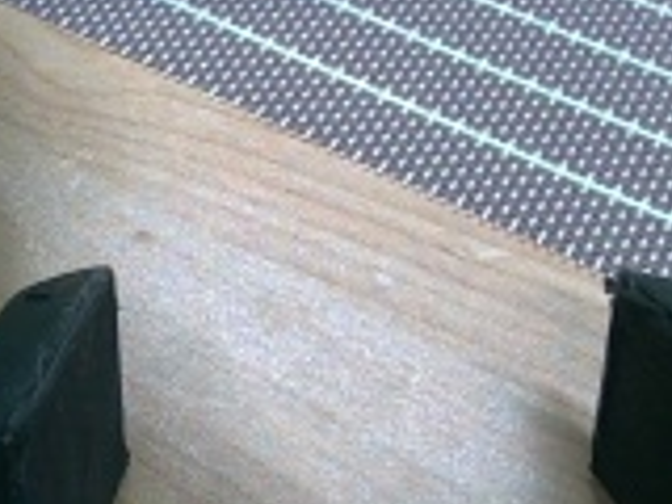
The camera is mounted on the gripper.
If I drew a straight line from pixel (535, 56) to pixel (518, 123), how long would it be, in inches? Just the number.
0.5

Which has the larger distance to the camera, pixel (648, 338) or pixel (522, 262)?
pixel (522, 262)

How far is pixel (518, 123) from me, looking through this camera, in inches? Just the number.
5.3

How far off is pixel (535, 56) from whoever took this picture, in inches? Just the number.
5.6

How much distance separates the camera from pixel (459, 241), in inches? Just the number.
4.8

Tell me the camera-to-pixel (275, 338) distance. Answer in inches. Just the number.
4.5

